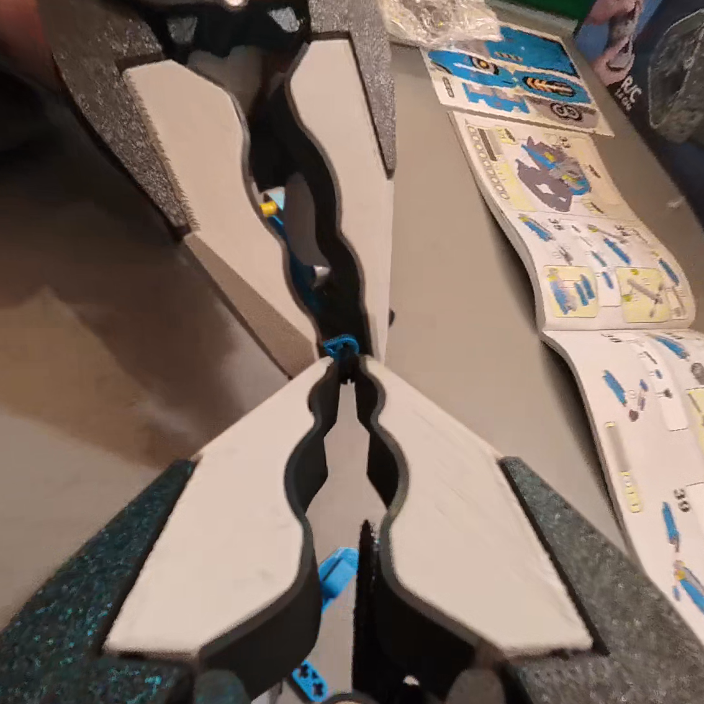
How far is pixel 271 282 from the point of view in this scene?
0.15m

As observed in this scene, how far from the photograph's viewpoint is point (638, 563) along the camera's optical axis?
9.09 inches

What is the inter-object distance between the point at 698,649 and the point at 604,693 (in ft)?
0.05

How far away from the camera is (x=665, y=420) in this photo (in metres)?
0.28

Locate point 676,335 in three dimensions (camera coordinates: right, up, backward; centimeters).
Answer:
(20.6, 0.6, -31.9)

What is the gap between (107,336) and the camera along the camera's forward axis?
21.0 centimetres

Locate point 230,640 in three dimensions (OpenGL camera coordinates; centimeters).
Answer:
(-1.6, -3.8, -6.0)

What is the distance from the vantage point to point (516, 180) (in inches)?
14.17

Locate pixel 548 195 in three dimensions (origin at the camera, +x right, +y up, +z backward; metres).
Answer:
(0.136, 0.102, -0.361)

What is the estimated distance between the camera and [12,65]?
19.9 cm

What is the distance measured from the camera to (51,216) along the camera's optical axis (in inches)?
9.13

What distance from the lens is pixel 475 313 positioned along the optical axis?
28.7cm

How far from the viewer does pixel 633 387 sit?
276 millimetres
